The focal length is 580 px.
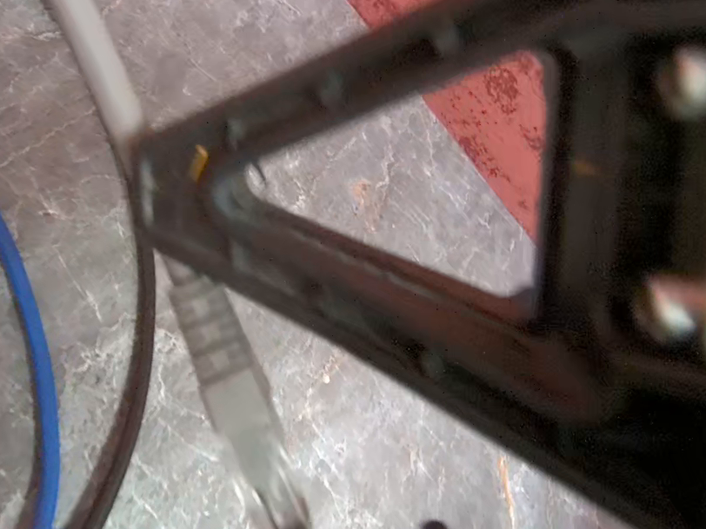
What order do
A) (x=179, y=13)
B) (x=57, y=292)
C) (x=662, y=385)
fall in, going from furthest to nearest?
1. (x=179, y=13)
2. (x=57, y=292)
3. (x=662, y=385)

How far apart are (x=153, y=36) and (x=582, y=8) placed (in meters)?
0.285

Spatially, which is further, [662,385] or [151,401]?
[151,401]

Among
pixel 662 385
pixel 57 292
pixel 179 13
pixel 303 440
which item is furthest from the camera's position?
pixel 179 13

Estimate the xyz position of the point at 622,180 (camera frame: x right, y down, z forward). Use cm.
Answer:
(2.8, -0.9, 6.9)

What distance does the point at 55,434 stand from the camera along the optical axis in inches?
7.17

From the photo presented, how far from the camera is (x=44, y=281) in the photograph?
0.670ft

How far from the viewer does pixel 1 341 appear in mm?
185

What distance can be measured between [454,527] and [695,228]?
0.260 m

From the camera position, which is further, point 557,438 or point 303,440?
point 303,440

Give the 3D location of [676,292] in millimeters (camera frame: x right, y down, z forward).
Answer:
(32, 2, 68)

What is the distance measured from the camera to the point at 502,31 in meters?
0.067

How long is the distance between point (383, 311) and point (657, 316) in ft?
0.096

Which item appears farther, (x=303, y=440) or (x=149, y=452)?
(x=303, y=440)

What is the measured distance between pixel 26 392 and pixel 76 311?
34 mm

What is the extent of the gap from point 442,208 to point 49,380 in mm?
293

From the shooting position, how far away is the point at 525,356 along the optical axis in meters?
0.079

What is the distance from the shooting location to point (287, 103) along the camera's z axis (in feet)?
0.253

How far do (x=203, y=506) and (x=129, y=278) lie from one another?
0.087 m

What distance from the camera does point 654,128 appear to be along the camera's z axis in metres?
0.068

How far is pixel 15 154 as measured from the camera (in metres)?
0.214

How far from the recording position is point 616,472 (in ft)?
0.234

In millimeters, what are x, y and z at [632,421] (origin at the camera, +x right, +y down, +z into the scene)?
(29, 15, 70)
